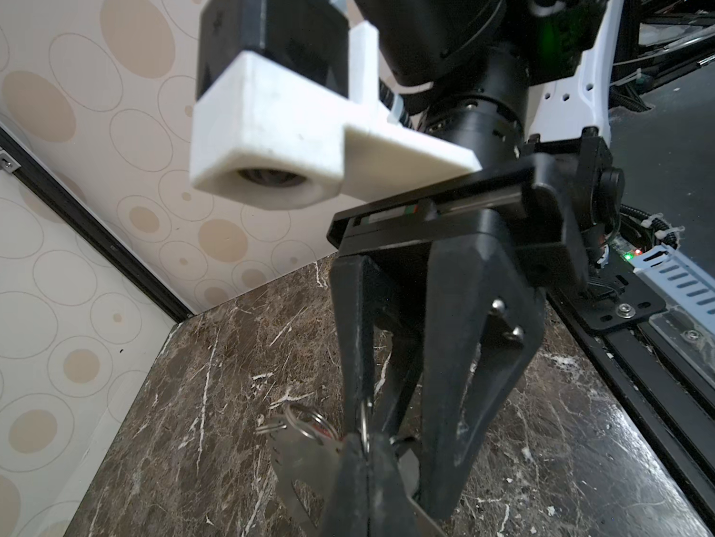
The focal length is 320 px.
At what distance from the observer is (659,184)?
15.79 inches

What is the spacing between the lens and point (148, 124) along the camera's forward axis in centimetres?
57.7

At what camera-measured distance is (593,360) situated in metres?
0.304

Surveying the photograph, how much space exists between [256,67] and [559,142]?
0.317m

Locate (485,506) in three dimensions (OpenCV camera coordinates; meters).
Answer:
(0.106, 0.184, 0.261)

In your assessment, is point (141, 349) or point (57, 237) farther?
point (141, 349)

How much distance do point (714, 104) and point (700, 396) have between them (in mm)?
453

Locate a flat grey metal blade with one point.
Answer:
(302, 461)

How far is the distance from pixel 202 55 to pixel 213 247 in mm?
706

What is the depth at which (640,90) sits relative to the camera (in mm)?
542

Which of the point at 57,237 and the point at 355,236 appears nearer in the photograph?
the point at 355,236

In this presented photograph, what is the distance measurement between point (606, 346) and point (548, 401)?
0.081m

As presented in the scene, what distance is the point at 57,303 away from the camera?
1.921 feet

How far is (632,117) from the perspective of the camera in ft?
1.695

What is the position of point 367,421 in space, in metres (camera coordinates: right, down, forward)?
(0.004, 0.050, 0.112)

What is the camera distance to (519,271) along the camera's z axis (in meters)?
0.114

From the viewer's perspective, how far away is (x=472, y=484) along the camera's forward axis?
276mm

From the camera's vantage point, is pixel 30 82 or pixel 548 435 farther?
pixel 30 82
